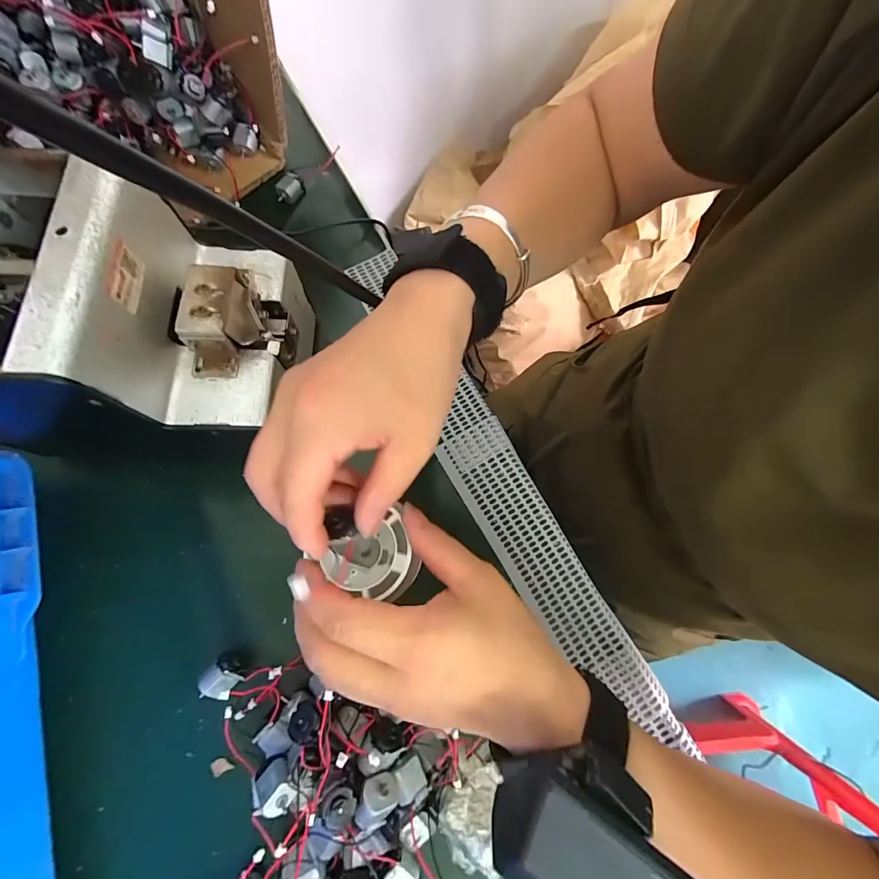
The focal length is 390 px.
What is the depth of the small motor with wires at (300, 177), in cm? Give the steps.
Edges: (338, 144), (282, 203)
Real span: about 7.5 cm
Span in the image = sqrt((338 - 282)^2 + (203 - 144)^2) = 81 px
Distance = focal length * real span / span in the image = 390 * 7.5 / 81 = 36.1 cm
